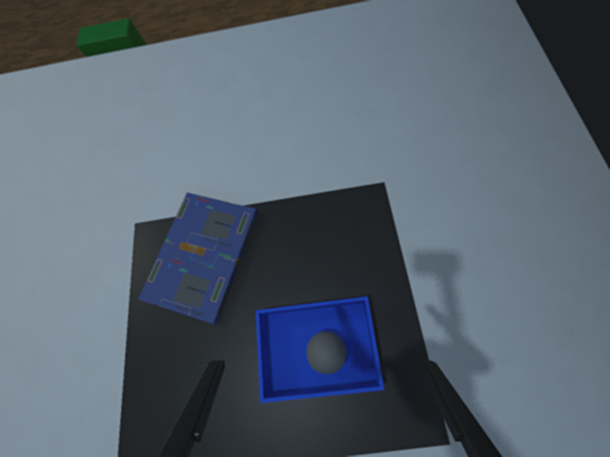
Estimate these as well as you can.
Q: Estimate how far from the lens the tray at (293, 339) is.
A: 0.466m
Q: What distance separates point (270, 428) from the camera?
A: 0.431m
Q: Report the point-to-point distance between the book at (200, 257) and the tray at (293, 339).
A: 0.203m
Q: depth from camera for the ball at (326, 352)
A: 0.402m
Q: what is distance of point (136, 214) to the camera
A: 0.575m
